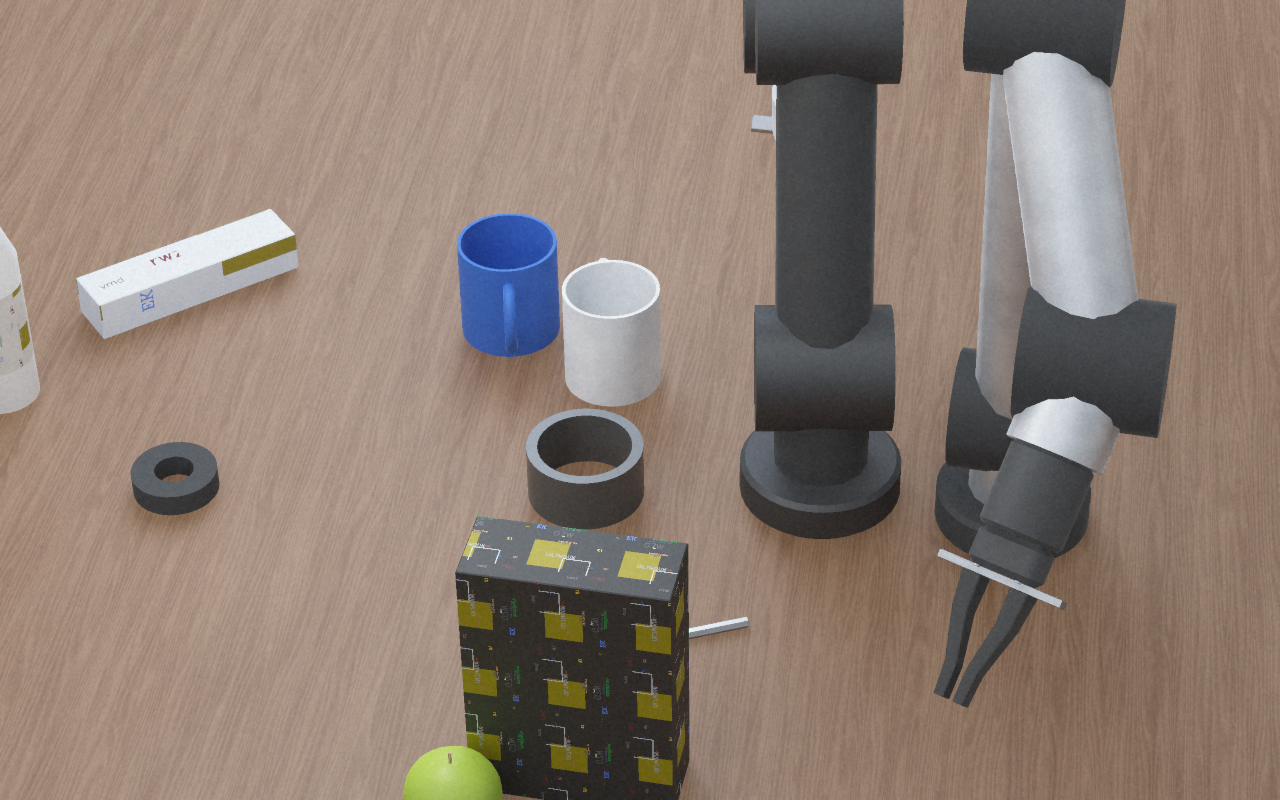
1. Can you tell me whether the surface at [955, 35] or the surface at [190, 662] is closer to the camera?
I'd say the surface at [190, 662].
2. distance camera the surface at [149, 28]
Estimated at 3.04 m.
3. Guess how far the surface at [1208, 534] is from the lens.
Approximately 2.43 m.
4. What's the range from the camera to the mug at pixel [509, 284]?
Maybe 2.57 m.
